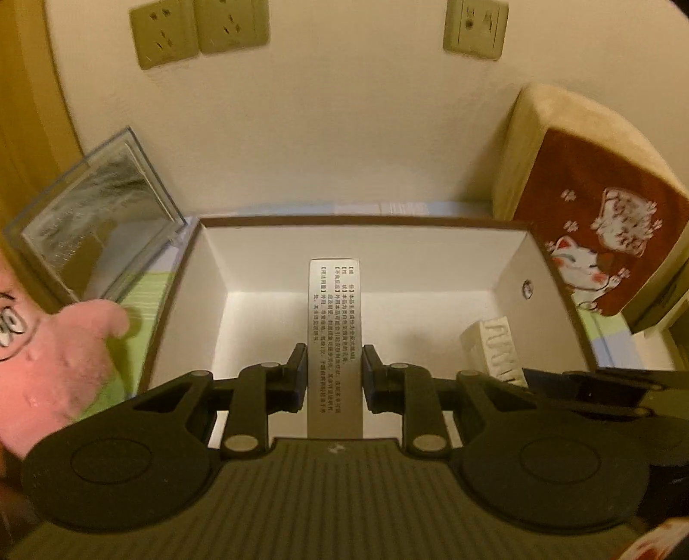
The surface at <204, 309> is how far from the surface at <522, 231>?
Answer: Looks like 33.3 centimetres.
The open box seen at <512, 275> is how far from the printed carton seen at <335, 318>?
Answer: Looks like 27.7 centimetres.
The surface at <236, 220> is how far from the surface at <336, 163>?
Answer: Looks like 20.2 centimetres.
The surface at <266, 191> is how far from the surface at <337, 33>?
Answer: Looks like 24.9 centimetres.
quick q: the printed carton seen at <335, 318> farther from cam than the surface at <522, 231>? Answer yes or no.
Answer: No
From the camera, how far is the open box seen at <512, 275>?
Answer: Close to 32.7 centimetres.
